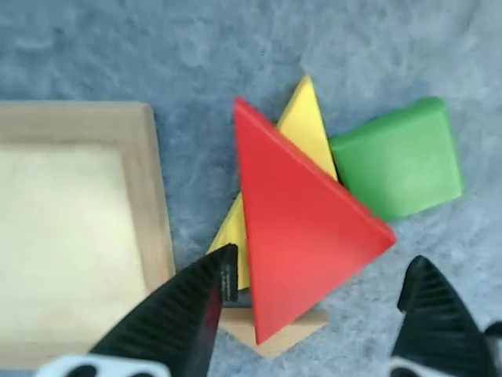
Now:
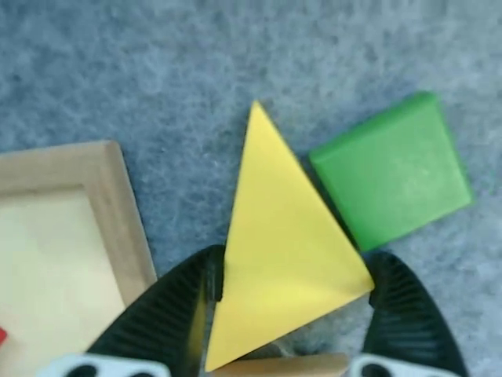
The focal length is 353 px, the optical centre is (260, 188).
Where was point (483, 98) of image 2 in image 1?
[485, 109]
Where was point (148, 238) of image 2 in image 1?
[166, 195]
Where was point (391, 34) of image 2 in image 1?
[415, 40]
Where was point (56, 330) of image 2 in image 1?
[69, 270]
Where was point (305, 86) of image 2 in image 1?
[333, 77]
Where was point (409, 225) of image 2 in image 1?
[403, 212]
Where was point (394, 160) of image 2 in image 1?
[401, 154]
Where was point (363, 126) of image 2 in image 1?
[379, 120]
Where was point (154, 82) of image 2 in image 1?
[195, 55]
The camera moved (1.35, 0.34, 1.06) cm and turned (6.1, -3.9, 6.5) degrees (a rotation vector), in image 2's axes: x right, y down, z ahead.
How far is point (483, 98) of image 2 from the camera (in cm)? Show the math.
Match in image 1: (485, 109)
Lens distortion: small
Corrected for the turn = (485, 109) rotated by (-6.1, 3.9, -6.5) degrees = (506, 118)
Parallax in x = 506 - 483 = 23 px
Pixels from centre = 506 - 260 = 246 px
Depth = (focal length · move right - pixels from centre · move ahead) / parallax = (353 · 1.35 - 246 · 1.06) / 23 = (476.55 - 260.76) / 23 = 215.79 / 23 = 9.4 cm
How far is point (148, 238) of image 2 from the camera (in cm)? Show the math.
Match in image 1: (166, 195)
Lens distortion: small
Corrected for the turn = (166, 195) rotated by (-6.1, 3.9, -6.5) degrees = (194, 242)
Parallax in x = 194 - 148 = 46 px
Pixels from centre = 194 - 260 = -66 px
Depth = (focal length · move right - pixels from centre · move ahead) / parallax = (353 · 1.35 - (-66) · 1.06) / 46 = (476.55 - (-69.96)) / 46 = 546.51 / 46 = 11.9 cm
